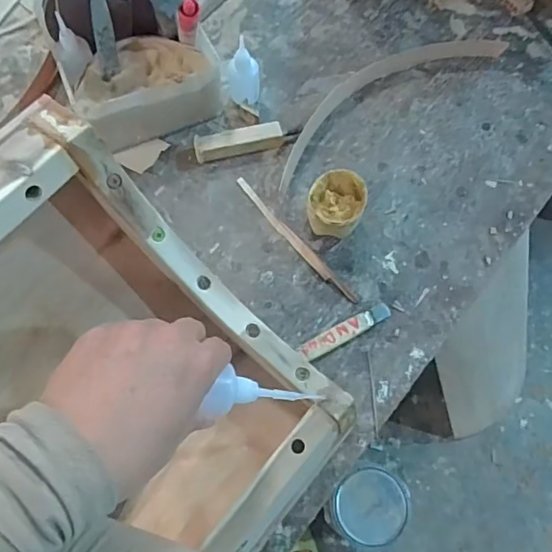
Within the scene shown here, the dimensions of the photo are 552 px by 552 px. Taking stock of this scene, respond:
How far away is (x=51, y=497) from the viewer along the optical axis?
0.640 feet

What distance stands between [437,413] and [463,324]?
437 mm

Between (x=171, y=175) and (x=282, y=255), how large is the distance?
155 millimetres

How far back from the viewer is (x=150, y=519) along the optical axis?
371mm

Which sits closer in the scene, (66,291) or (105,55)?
(66,291)

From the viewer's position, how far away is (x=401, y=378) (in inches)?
19.27

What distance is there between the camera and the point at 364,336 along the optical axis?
1.655 ft

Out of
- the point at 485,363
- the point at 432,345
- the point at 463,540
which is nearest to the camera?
the point at 432,345

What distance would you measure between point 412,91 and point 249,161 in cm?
21.6

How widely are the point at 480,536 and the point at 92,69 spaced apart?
124.6cm

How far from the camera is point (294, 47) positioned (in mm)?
637

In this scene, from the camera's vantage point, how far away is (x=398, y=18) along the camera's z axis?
0.652m

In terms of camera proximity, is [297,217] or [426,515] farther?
[426,515]

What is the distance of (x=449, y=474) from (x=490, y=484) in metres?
0.100

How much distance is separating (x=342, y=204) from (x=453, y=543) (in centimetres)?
102.3

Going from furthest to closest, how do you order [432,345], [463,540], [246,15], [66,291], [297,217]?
[463,540] > [246,15] > [297,217] > [432,345] > [66,291]

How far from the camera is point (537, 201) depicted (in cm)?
55.8

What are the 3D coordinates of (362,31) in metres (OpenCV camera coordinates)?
(0.108, -0.305, 0.645)

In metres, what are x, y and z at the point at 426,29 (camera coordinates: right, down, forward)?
(0.189, -0.309, 0.648)

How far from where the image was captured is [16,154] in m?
0.297

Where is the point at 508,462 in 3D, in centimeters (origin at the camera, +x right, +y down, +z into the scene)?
(56.6, 45.3, 125.6)

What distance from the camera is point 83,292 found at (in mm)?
370

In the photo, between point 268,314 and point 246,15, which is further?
point 246,15
